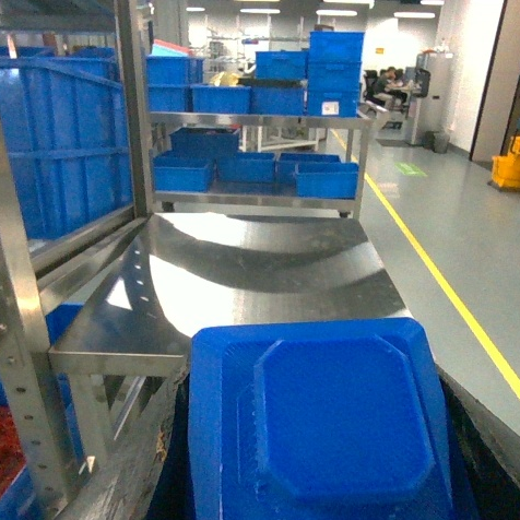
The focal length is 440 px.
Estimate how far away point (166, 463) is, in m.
0.070
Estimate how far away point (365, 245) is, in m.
1.004
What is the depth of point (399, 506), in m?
0.064
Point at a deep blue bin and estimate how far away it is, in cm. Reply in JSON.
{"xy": [318, 425], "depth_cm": 6.7}
